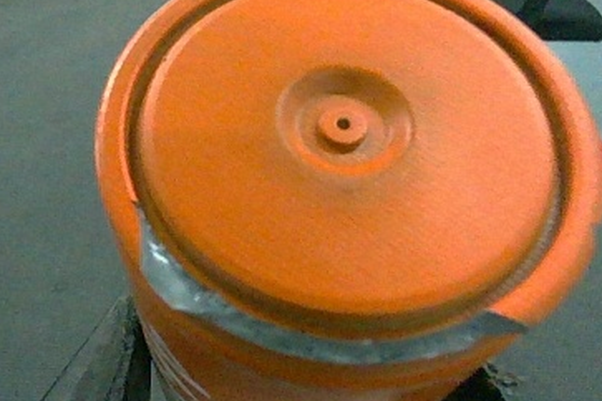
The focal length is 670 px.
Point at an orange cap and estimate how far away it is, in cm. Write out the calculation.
Location: (345, 221)
Edge pixels: (170, 0), (470, 373)
Apparent size = sqrt((470 - 170)^2 + (373 - 0)^2) = 479 px
Actual size ≈ 4.7 cm
Depth = focal length * actual size / apparent size = 670 * 4.7 / 479 = 6.6 cm
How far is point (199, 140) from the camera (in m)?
0.063
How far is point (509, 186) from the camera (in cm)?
6.2
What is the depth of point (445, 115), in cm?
6.4
